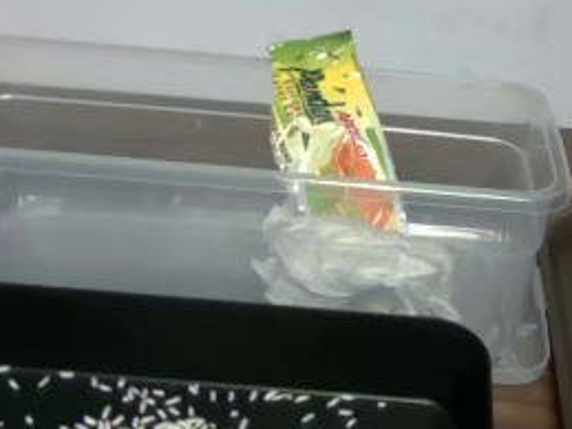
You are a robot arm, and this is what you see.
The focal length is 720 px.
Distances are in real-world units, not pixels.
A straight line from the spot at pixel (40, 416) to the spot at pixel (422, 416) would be 161 mm long.
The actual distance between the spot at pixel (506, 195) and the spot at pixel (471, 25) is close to 322 mm.
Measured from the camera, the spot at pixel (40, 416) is 330 mm away.
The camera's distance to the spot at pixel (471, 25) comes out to 561 mm.
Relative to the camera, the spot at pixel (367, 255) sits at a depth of 308 mm.
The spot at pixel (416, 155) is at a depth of 411 mm.
